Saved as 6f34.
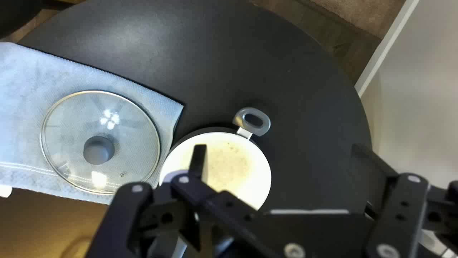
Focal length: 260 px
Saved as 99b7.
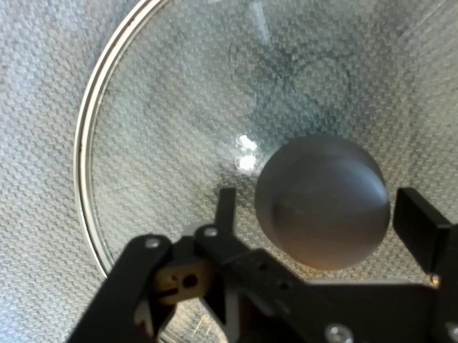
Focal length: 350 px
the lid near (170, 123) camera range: 19.8 cm
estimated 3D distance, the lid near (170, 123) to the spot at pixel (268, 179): 6.9 cm
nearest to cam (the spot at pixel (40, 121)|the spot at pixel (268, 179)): The spot at pixel (268, 179)
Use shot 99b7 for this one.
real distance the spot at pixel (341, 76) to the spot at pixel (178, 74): 8.8 cm
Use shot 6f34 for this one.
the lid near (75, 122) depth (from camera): 59.7 cm
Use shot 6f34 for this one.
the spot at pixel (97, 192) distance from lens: 65.6 cm
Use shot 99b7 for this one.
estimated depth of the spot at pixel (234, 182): 20.1 cm
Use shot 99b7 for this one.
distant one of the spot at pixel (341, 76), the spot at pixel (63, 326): The spot at pixel (63, 326)
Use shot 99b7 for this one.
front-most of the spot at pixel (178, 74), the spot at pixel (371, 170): The spot at pixel (371, 170)
